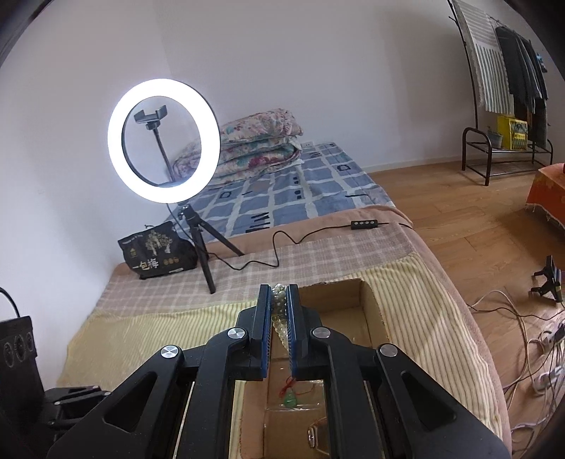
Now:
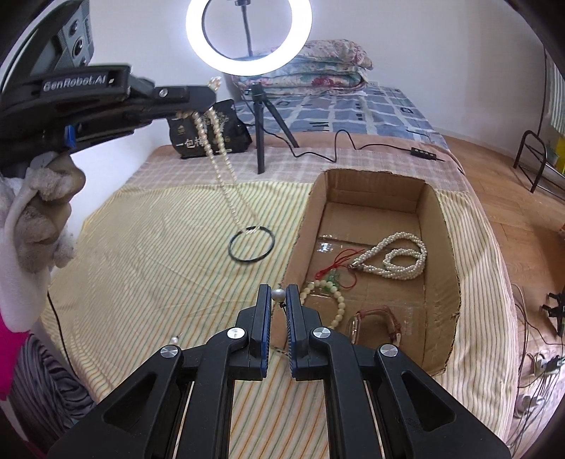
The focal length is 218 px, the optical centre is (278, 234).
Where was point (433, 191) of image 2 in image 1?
[369, 288]
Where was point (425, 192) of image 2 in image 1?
[363, 289]
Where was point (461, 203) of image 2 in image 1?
[408, 270]
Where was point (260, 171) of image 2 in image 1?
[211, 291]
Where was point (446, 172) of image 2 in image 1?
[389, 237]
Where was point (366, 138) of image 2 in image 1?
[305, 226]
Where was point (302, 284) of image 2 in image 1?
[266, 403]
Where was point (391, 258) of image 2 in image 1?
hidden
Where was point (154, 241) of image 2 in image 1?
hidden
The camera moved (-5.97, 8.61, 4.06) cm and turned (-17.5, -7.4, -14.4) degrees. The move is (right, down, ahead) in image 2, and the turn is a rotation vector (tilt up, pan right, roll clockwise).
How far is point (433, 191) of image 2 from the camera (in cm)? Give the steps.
Match in image 1: (369, 288)
Lens distortion: too large to triangulate
Depth by eye ≈ 24.1 cm
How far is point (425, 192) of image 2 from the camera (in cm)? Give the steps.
Match in image 1: (363, 289)
Lens distortion: too large to triangulate
Depth by eye ≈ 26.2 cm
